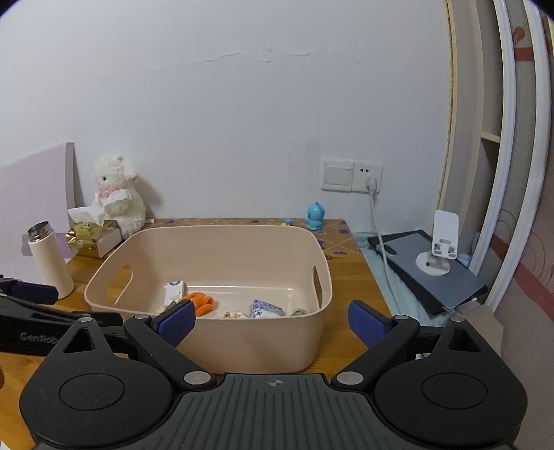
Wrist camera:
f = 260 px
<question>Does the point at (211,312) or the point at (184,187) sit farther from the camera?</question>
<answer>point at (184,187)</answer>
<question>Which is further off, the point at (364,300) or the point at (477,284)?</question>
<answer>point at (477,284)</answer>
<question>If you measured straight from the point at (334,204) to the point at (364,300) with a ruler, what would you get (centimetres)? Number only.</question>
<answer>36.4</answer>
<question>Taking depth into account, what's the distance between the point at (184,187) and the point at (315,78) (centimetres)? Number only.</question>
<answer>46.7</answer>
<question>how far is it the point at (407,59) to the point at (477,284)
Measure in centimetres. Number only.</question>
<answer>62.4</answer>
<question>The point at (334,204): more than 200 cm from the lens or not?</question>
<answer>nope</answer>
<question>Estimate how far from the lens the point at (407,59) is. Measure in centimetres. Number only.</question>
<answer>50.7</answer>
